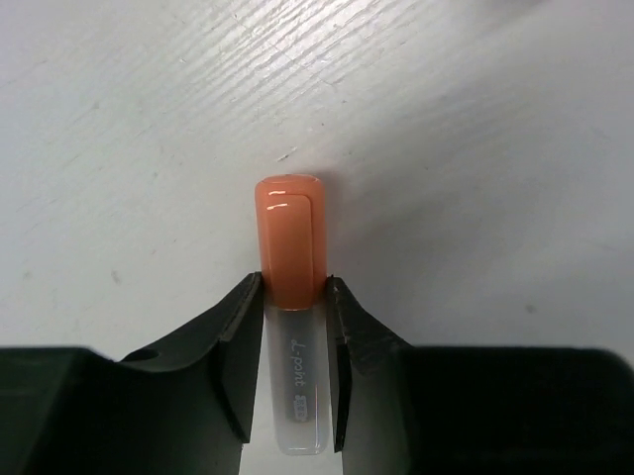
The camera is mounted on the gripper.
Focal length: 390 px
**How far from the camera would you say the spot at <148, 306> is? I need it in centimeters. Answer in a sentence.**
The spot at <148, 306> lies at roughly 19.2 centimeters from the camera.

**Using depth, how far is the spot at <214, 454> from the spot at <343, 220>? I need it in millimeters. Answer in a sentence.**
Taking depth into account, the spot at <214, 454> and the spot at <343, 220> are 104 millimeters apart.

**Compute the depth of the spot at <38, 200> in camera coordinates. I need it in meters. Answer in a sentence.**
The spot at <38, 200> has a depth from the camera of 0.178 meters.

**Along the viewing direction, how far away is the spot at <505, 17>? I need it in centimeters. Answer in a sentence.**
From where the picture was taken, the spot at <505, 17> is about 12.8 centimeters away.

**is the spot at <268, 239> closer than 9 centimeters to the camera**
No.

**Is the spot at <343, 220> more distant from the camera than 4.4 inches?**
Yes.

